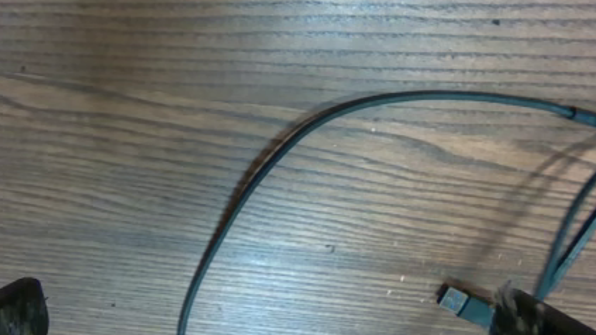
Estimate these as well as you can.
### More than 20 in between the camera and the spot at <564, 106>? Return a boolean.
false

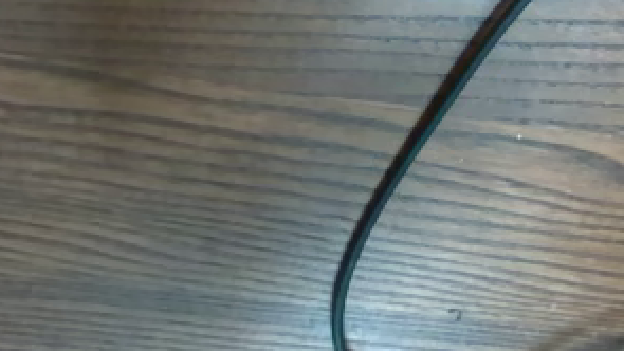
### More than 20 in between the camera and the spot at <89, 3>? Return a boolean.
false

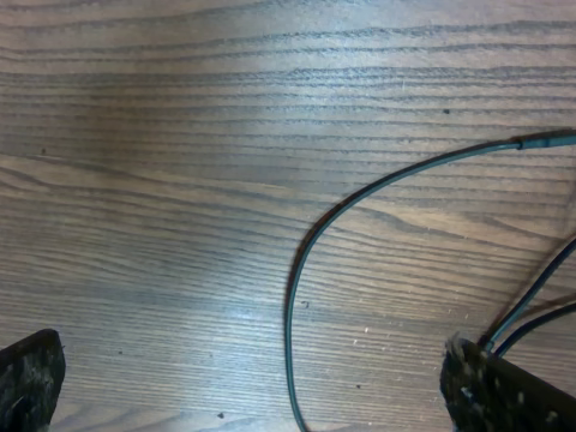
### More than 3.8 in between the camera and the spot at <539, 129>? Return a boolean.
true

